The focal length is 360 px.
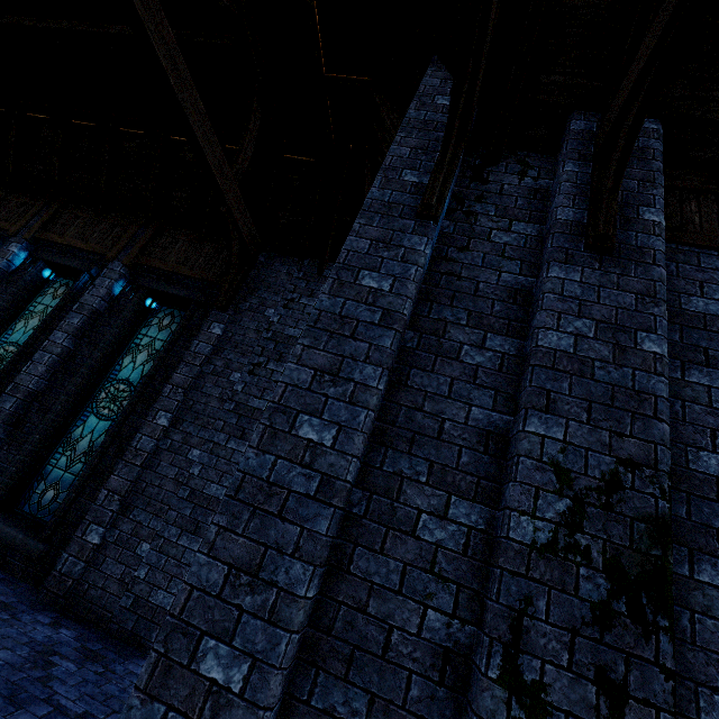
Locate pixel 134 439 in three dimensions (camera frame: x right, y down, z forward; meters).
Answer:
(-3.89, 1.39, 6.21)

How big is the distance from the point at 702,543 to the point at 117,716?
5.44 m

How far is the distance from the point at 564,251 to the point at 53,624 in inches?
300

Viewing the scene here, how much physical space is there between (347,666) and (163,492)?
470 cm

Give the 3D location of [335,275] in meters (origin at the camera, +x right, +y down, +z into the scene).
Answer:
(-0.23, -0.79, 3.41)

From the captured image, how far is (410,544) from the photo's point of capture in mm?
2605

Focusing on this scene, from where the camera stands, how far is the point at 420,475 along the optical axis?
2814 millimetres

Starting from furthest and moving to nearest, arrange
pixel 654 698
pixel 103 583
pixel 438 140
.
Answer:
pixel 103 583 > pixel 438 140 > pixel 654 698

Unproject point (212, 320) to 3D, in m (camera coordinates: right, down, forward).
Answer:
(-2.95, -0.78, 7.23)

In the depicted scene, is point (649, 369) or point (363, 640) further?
point (649, 369)

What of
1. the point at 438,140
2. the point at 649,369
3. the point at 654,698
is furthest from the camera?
the point at 438,140

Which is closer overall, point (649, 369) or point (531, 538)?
point (531, 538)

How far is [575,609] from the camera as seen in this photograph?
213 cm

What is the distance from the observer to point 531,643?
2.08m

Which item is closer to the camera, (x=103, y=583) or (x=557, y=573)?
(x=557, y=573)

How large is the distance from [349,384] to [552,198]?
311 centimetres

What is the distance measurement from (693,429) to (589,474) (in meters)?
1.13

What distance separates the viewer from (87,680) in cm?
395

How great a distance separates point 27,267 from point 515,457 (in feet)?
37.2

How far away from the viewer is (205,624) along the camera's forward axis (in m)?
2.23

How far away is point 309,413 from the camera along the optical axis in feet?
9.20

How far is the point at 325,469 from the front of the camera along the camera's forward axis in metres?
2.61

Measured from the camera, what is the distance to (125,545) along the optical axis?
217 inches
